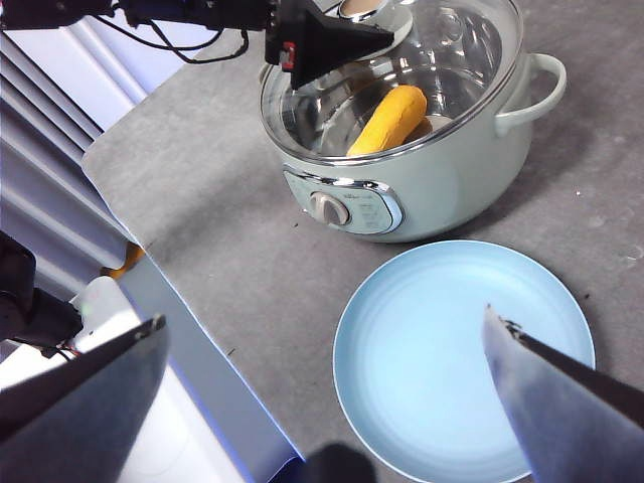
**What three-part shift, in the hand's frame, reaches the plate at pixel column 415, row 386? In mm, please. Format: JSON Positive means right and up and forward.**
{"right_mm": 71, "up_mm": -176, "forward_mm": 190}

**How far forward until the jaws are level with the lid at pixel column 455, row 47? In mm, please. Format: JSON**
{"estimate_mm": 373}

**Whether the lid at pixel column 455, row 47 is to the gripper's right. Format: JSON**
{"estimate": true}

**which way in the cam pic up or down so the jaws face the lid at pixel column 455, row 47
Format: JSON**
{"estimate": "up"}

